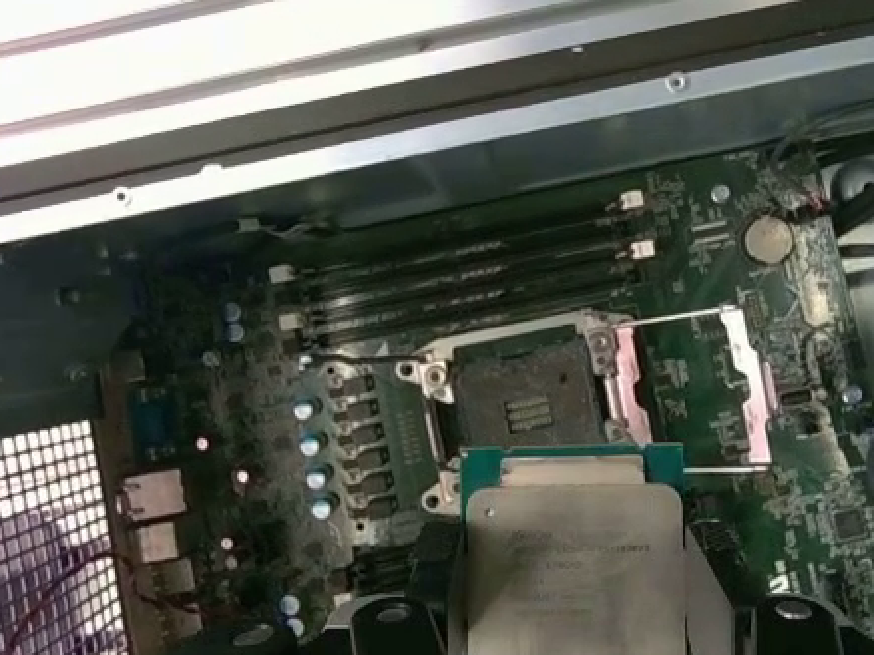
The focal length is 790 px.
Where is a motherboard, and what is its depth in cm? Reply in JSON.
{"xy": [307, 383], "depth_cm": 33.6}
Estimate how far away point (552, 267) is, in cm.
33.5
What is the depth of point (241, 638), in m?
0.105
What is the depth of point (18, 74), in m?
0.372
